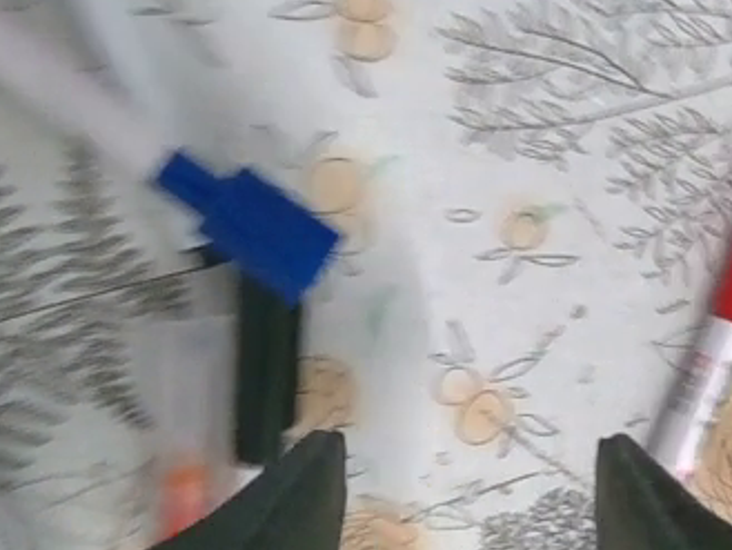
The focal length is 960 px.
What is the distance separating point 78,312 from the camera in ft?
0.613

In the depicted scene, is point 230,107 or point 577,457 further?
point 577,457

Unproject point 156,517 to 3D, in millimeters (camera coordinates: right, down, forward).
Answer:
(-41, 48, 193)

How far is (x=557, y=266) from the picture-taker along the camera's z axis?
209 mm

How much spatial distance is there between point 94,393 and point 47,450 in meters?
0.014

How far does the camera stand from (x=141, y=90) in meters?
0.174

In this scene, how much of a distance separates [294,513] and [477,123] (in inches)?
4.35

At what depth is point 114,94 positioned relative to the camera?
17.4 cm

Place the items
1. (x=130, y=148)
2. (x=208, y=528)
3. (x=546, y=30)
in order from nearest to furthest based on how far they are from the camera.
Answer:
(x=208, y=528) → (x=130, y=148) → (x=546, y=30)

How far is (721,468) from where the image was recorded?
228 mm

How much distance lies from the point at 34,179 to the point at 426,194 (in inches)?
2.91

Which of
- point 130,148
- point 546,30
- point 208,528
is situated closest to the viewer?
point 208,528

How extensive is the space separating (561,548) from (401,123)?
106 millimetres

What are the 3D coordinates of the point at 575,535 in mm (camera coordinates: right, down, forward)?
(50, 62, 221)

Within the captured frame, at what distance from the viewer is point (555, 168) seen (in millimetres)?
205

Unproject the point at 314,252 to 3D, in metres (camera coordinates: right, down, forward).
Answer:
(-0.008, -0.004, 0.173)

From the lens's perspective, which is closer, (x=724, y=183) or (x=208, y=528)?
(x=208, y=528)

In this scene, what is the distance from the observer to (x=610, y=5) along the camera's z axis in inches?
7.97

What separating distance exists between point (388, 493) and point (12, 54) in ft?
0.366

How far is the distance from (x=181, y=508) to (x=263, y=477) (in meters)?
0.076

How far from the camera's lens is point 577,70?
8.00 inches

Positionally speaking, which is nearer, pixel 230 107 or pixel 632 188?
pixel 230 107

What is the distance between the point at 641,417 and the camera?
0.220 meters
